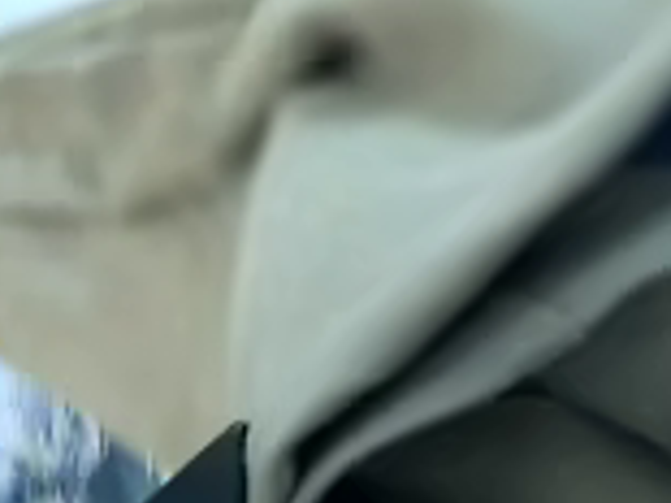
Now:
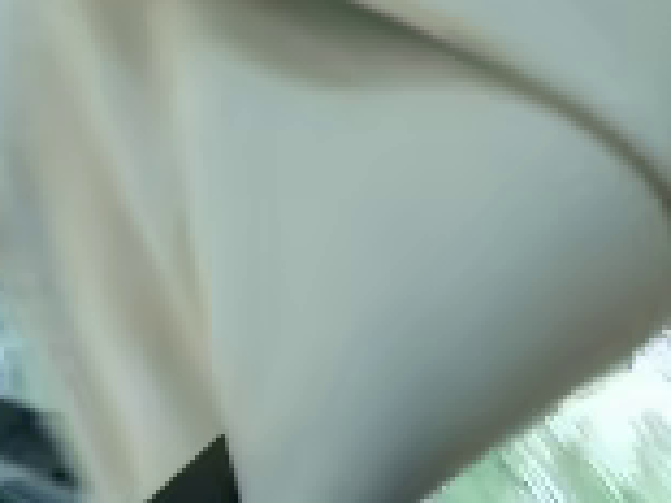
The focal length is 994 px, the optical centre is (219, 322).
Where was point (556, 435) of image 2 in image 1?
out of view
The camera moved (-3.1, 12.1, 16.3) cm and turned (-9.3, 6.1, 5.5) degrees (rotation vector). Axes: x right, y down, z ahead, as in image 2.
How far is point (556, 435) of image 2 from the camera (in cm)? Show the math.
Match in image 1: out of view, so can't triangulate
Estimated depth ≈ 32.6 cm
